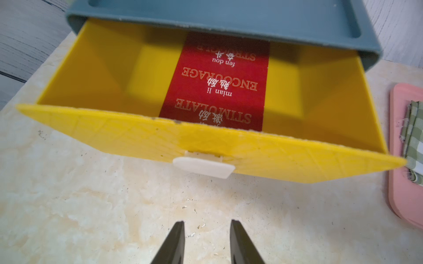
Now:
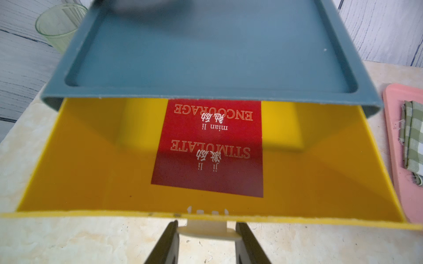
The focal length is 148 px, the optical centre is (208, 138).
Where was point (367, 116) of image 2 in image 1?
[365, 69]
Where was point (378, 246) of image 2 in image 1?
[365, 233]
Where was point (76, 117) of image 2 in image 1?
[94, 48]
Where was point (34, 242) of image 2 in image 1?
[40, 192]
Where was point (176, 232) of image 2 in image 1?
on the gripper
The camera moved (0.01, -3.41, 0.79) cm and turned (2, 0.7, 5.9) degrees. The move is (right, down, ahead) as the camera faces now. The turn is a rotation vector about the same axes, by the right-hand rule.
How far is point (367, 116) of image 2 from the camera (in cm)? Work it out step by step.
Same point in image 1: (365, 69)
Lens distortion: small, but non-square pixels can throw off triangulation
Depth ≈ 8.4 cm
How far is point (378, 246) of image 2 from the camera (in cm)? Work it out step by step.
Same point in image 1: (365, 233)
Lens distortion: small, but non-square pixels can throw off triangulation
Depth ≈ 23.9 cm
